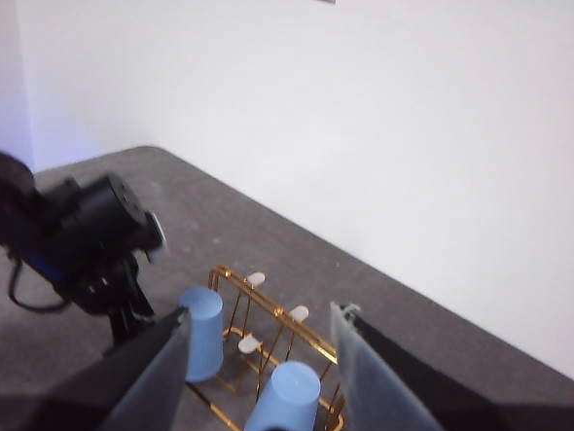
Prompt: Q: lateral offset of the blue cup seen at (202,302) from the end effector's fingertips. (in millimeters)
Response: left by 84 mm

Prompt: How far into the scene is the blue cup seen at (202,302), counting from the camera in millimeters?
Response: 554 mm

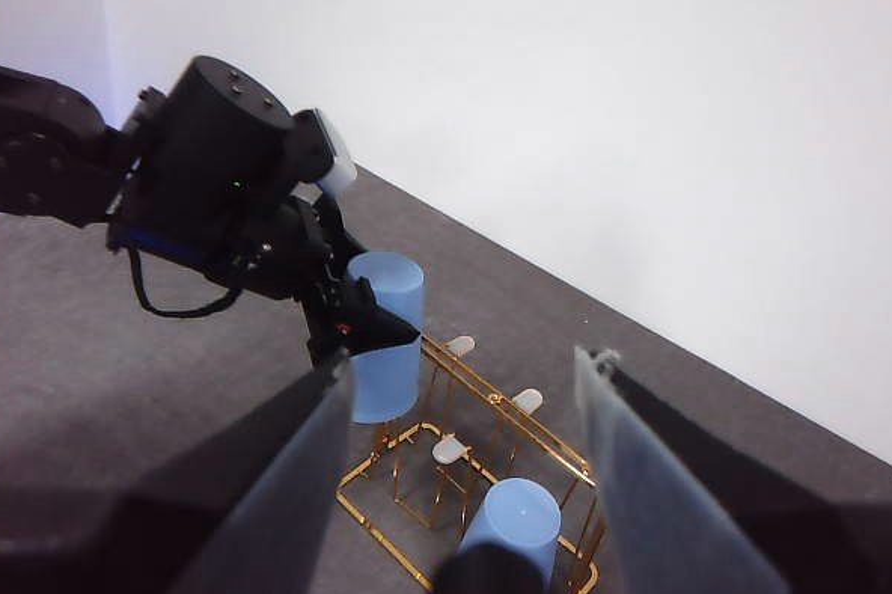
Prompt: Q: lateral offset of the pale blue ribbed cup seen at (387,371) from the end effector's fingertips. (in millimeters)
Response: left by 64 mm

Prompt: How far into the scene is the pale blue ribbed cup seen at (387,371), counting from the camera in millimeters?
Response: 484 mm

